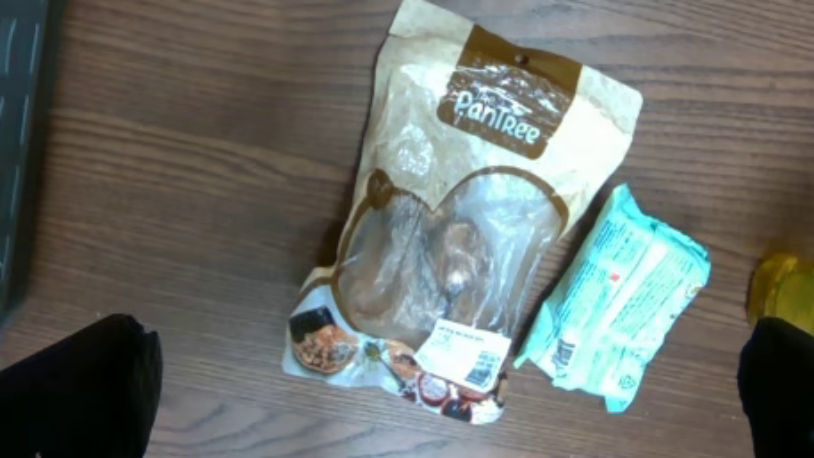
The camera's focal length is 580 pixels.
Is the pixel column number of the teal packet at column 631, row 284 higher than that of the image's centre column?
yes
To push the brown snack pouch away from the teal packet at column 631, row 284, which side of the brown snack pouch does my hand go on, right or left, from the camera's view?
right
